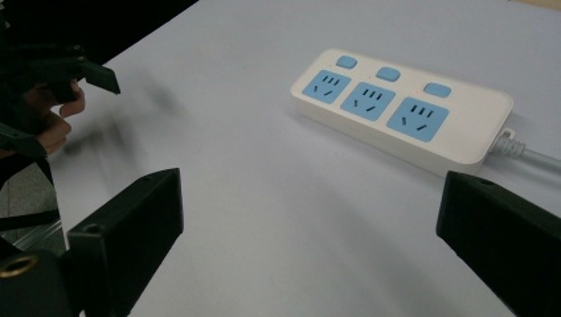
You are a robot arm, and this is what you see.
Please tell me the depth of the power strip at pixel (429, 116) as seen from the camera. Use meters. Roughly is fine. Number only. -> 0.22
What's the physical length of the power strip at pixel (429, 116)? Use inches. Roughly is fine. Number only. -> 6
